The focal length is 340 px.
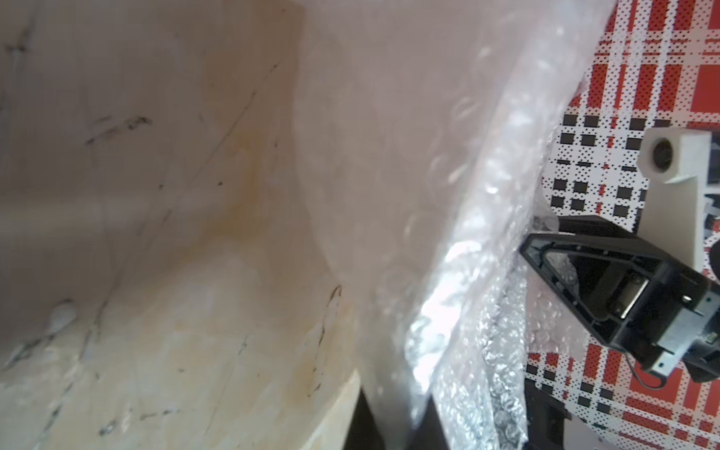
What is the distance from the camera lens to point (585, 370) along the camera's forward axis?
2.116 ft

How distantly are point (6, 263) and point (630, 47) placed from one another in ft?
2.376

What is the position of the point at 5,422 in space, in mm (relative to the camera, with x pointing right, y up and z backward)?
(-77, -40, -86)

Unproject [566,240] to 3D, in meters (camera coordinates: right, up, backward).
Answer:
(0.132, -0.009, -0.209)

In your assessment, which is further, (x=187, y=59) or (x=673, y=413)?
(x=673, y=413)

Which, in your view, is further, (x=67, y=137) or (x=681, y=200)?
(x=681, y=200)

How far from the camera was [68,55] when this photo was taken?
79 mm

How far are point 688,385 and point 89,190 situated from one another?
33.13 inches

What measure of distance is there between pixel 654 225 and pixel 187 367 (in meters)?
0.286

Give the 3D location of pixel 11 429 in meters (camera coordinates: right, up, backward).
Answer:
(-0.077, -0.042, -0.088)

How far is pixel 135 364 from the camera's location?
10.8 centimetres

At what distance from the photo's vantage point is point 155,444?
12.0 centimetres

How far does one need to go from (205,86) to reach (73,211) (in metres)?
0.046

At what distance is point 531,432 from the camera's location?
1.197 ft

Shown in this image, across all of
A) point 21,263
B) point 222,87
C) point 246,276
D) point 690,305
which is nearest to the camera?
point 21,263

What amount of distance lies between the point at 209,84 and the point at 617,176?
2.194 ft

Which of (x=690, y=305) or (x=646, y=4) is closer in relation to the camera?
(x=690, y=305)

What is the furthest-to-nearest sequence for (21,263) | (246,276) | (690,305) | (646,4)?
1. (646,4)
2. (690,305)
3. (246,276)
4. (21,263)

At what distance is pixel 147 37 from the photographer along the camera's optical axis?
91 millimetres

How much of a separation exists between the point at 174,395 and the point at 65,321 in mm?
44

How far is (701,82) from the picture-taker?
47.2 centimetres

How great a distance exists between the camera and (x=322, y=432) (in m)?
0.216

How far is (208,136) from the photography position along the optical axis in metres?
0.112
